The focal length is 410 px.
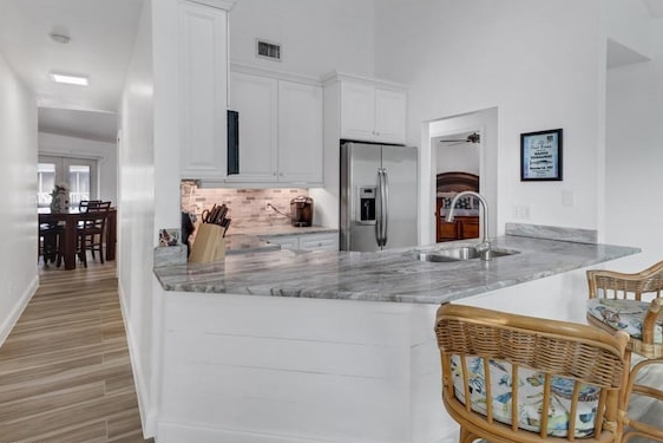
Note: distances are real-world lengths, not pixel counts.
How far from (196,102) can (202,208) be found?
1.85 m

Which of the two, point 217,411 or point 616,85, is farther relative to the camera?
point 616,85

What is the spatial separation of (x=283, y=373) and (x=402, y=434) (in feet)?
1.81

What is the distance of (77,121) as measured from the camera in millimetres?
7250

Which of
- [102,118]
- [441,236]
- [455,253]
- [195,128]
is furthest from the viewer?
[102,118]

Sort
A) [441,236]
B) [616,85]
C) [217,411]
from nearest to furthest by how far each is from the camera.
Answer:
1. [217,411]
2. [616,85]
3. [441,236]

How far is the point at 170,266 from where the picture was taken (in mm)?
2127

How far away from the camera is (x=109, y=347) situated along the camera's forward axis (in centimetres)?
337

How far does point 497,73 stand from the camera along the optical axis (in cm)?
358

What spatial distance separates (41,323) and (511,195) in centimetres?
447

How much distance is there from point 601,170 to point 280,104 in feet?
9.39

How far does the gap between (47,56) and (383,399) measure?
11.7ft

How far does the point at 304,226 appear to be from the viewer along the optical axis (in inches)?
175

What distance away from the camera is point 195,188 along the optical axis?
402 centimetres

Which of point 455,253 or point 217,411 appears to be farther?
point 455,253

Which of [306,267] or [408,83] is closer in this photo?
[306,267]

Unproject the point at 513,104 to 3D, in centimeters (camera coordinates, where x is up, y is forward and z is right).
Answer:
(100, 346, 157)

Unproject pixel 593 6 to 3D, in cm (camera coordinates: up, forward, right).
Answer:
(157, 291, 192)

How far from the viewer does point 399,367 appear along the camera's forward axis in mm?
1689

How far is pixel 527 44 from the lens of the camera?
3.35 meters

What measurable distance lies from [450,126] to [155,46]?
3.46m

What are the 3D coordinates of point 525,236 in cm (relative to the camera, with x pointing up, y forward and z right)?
(-13, 341, 163)

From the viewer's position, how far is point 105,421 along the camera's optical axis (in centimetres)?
226
